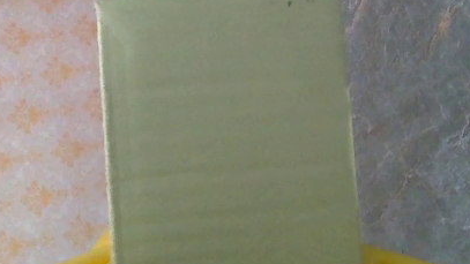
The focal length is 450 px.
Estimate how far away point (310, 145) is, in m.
0.072
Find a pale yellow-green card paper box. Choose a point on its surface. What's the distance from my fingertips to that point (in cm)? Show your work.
Where the fingertips would meet: at (250, 262), depth: about 9.3 cm
Pale yellow-green card paper box: at (237, 251), depth: about 7.1 cm
Forward = object depth - fingertip depth = 7.1 - 9.3 = -2.2 cm
Right of the fingertips: about -0.2 cm
Down from the fingertips: about -1.0 cm
Total distance = sqrt(forward^2 + right^2 + down^2) = sqrt((-2.2)^2 + (-0.2)^2 + (-1.0)^2) = 2.4 cm
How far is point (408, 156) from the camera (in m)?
0.411
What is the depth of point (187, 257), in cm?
7.0
